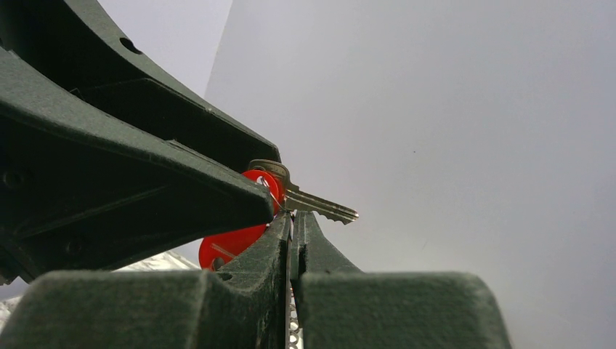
* **the surface at (270, 70) depth from viewpoint:** 76.0 centimetres
* **the surface at (247, 39) depth (from camera):** 77.9 centimetres
* **the surface at (268, 201) distance to camera:** 11.6 centimetres
* **distance the surface at (247, 39) to the surface at (461, 42):** 48.9 centimetres
